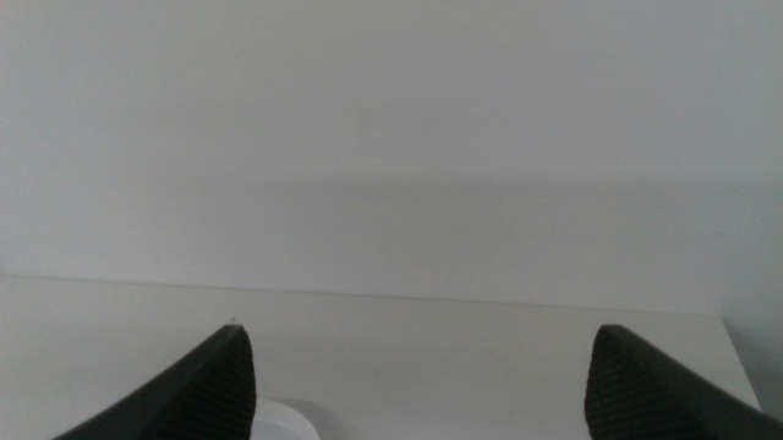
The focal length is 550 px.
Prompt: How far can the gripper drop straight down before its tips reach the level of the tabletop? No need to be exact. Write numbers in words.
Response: Fourteen inches

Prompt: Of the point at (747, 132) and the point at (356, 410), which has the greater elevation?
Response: The point at (747, 132)

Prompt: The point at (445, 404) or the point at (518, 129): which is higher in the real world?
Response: The point at (518, 129)

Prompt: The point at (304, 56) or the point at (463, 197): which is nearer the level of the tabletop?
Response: The point at (463, 197)

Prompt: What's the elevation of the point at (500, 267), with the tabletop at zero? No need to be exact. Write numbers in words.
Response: Two inches

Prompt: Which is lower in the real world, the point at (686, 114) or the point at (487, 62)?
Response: The point at (686, 114)

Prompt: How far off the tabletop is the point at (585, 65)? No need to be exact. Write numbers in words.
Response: Twelve inches

